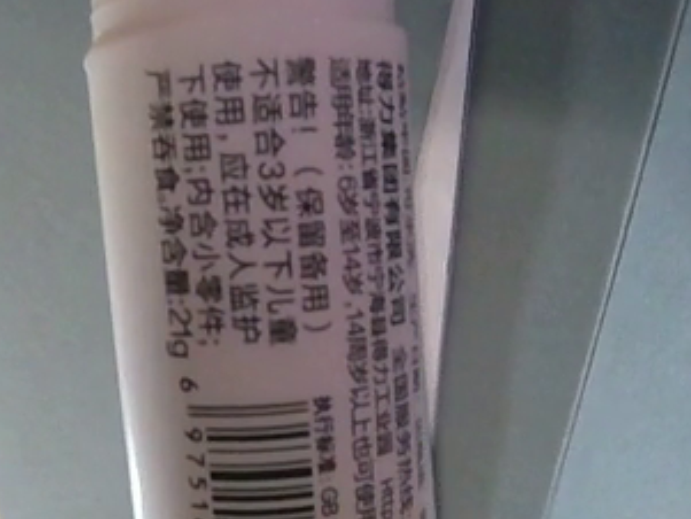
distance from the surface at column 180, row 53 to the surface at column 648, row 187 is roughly 7 cm
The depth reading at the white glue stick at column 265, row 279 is 7 cm.
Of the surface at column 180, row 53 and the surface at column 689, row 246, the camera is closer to the surface at column 180, row 53.
